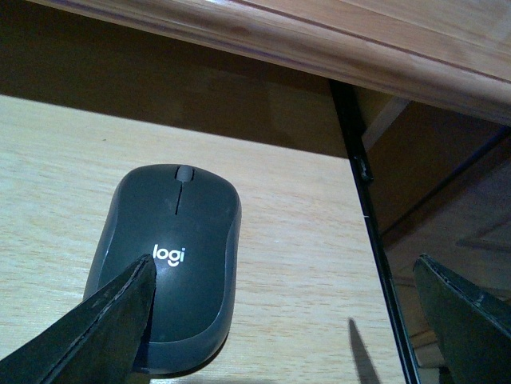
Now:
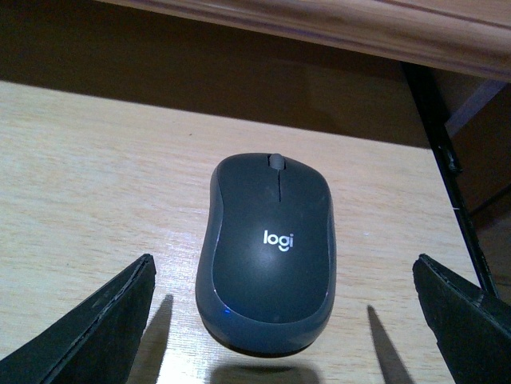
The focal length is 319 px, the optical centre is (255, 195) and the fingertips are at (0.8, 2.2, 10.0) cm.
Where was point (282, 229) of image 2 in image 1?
[173, 243]
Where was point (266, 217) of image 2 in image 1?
[158, 230]
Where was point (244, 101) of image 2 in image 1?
[166, 108]
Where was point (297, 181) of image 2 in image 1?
[200, 193]
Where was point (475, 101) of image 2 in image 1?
[385, 116]
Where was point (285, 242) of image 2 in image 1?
[175, 257]
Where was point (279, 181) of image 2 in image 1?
[180, 194]
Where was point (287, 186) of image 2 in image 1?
[188, 199]
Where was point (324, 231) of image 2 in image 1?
[222, 244]
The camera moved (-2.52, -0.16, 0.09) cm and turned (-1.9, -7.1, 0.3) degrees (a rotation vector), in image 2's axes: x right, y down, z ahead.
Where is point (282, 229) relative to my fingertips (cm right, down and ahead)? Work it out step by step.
In image 1: (173, 243)
Lens distortion: small
Without the rotation = (173, 243) rotated by (1.9, 7.1, -0.3) degrees = (215, 232)
Parallax in x = 215 − 282 = -67 px
Pixels from centre = 215 − 255 = -40 px
Depth = (focal length × move right − pixels from centre × move ahead) / parallax = (319 × (-2.52) − (-40) × 0.09) / (-67) = (-803.88 − (-3.6)) / (-67) = -800.28 / (-67) = 11.9 cm
Right of the camera = (x − centre x) × depth / focal length = (282 − 255) × 11.9 / 319 = 1.0 cm
Down from the camera = (y − centre y) × depth / focal length = (229 − 195) × 11.9 / 319 = 1.3 cm
Offset = (right, down, depth) − fingertips = (1.0, 1.3, 11.9) − (0.8, 2.2, 10.0) = (0.2, -0.9, 1.9) cm
Between the fingers? no
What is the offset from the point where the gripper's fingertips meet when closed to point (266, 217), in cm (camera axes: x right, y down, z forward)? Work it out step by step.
In image 1: (158, 230)
Lens distortion: small
Without the rotation = (158, 230) rotated by (1.9, 7.1, -0.3) degrees = (200, 219)
Parallax in x = 200 − 266 = -66 px
Pixels from centre = 200 − 255 = -55 px
Depth = (focal length × move right − pixels from centre × move ahead) / parallax = (319 × (-2.52) − (-55) × 0.09) / (-66) = (-803.88 − (-4.95)) / (-66) = -798.93 / (-66) = 12.1 cm
Right of the camera = (x − centre x) × depth / focal length = (266 − 255) × 12.1 / 319 = 0.4 cm
Down from the camera = (y − centre y) × depth / focal length = (217 − 195) × 12.1 / 319 = 0.8 cm
Offset = (right, down, depth) − fingertips = (0.4, 0.8, 12.1) − (0.8, 2.2, 10.0) = (-0.4, -1.4, 2.1) cm
Between the fingers? no
